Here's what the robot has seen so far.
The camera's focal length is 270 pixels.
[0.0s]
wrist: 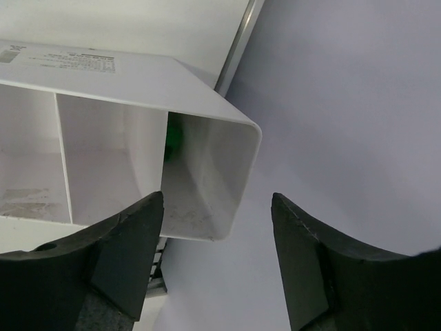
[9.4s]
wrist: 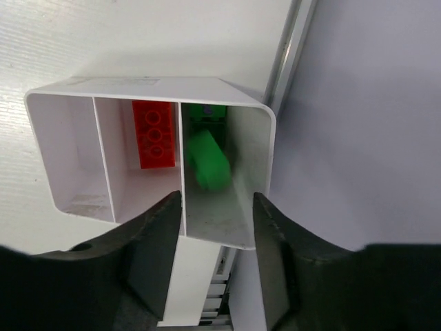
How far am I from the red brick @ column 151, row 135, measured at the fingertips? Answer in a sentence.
Measured from the fingertips, the red brick @ column 151, row 135 is 12.1 centimeters away.

